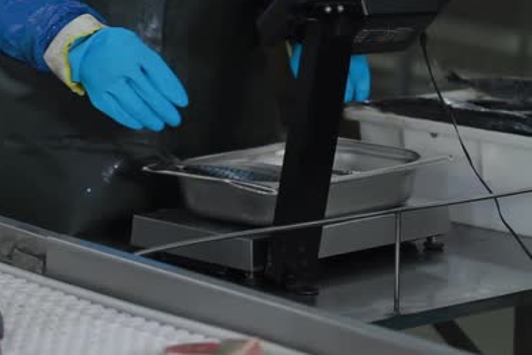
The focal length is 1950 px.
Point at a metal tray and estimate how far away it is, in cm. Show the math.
Position in the image: (259, 198)
Endpoints: (145, 168), (448, 157)
Apparent size = √((448 - 145)² + (168 - 157)²) = 303 px
Physical size ≈ 41.6 cm
Distance from the camera = focal length × physical size / apparent size = 1950 × 41.6 / 303 = 267.7 cm
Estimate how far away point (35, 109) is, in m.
3.017
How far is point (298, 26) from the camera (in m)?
2.521
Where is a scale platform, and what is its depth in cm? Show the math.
Position in the image: (259, 245)
Endpoints: (131, 240), (448, 229)
Apparent size = √((448 - 131)² + (240 - 229)²) = 317 px
Physical size ≈ 43.2 cm
Distance from the camera = focal length × physical size / apparent size = 1950 × 43.2 / 317 = 265.7 cm
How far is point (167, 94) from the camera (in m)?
2.637
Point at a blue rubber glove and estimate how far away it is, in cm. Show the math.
Position in the image: (127, 80)
Endpoints: (79, 42), (180, 119)
Apparent size = √((180 - 79)² + (119 - 42)²) = 127 px
Physical size ≈ 17.3 cm
Distance from the camera = focal length × physical size / apparent size = 1950 × 17.3 / 127 = 265.6 cm
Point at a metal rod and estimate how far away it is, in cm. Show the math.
Position in the image: (398, 266)
Endpoints: (397, 315), (398, 213)
Apparent size = √((398 - 397)² + (315 - 213)²) = 102 px
Physical size ≈ 13.1 cm
Distance from the camera = focal length × physical size / apparent size = 1950 × 13.1 / 102 = 250.4 cm
